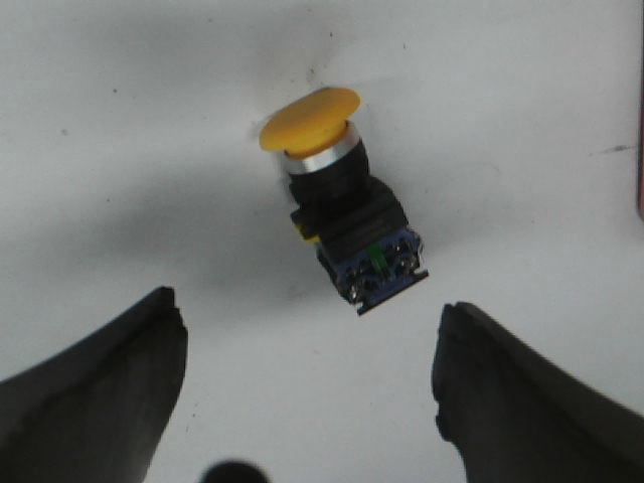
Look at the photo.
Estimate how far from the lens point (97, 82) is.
17 centimetres.
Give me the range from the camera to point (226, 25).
Point (226, 25) sits about 18 centimetres away.
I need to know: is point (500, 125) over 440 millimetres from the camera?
No
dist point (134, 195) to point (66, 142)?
Just about 3 centimetres.
